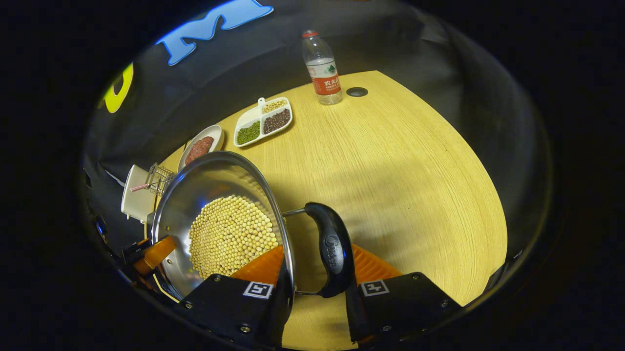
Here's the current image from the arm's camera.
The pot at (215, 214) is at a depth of 0.202 m.
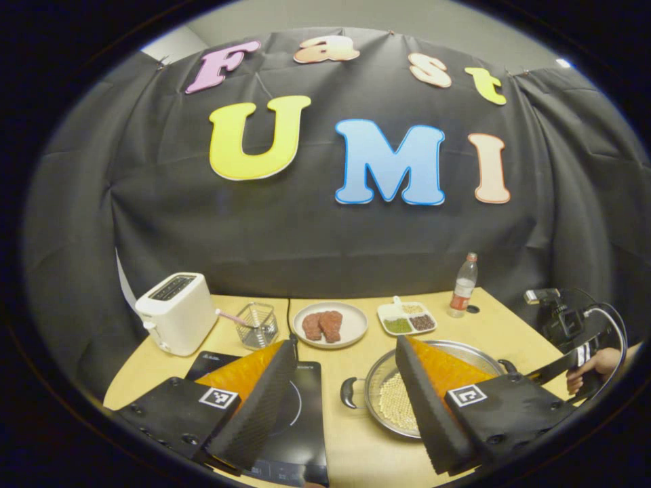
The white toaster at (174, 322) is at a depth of 0.396 m.
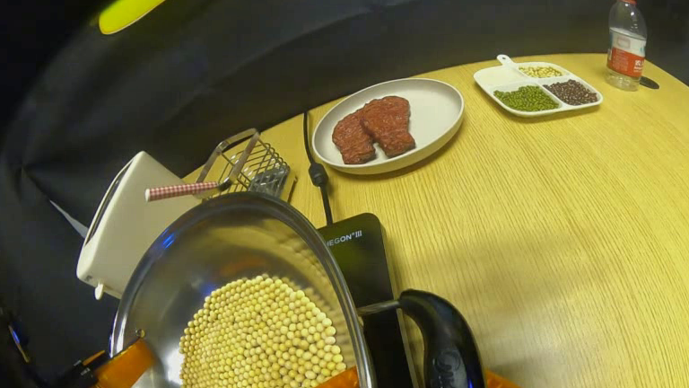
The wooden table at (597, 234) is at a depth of 0.172 m.
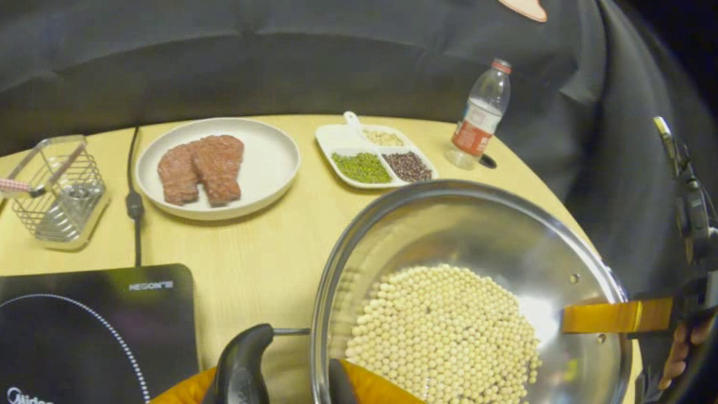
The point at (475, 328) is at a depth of 0.219 m.
